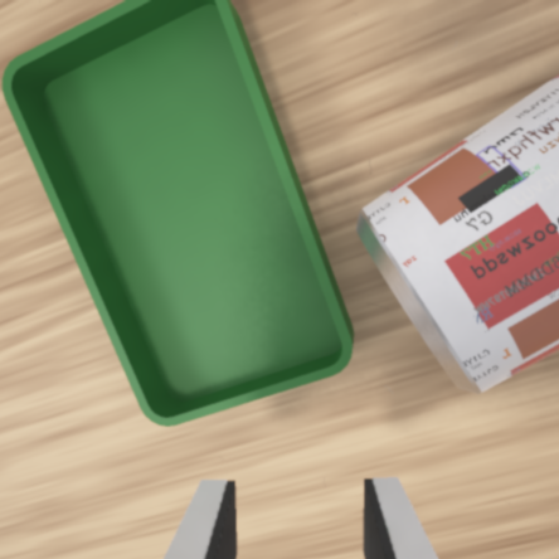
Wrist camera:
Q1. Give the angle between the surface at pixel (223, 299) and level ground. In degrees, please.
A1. 0°

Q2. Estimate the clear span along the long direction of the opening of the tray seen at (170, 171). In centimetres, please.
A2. 13.5 centimetres

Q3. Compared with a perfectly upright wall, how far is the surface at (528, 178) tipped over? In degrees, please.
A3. 61°

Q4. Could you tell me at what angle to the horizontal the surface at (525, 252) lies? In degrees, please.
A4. 7°

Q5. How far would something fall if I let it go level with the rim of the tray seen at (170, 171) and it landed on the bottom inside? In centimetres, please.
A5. 1.7 centimetres

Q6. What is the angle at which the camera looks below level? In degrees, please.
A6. 77°

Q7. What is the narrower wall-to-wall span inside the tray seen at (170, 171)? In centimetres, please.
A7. 7.9 centimetres

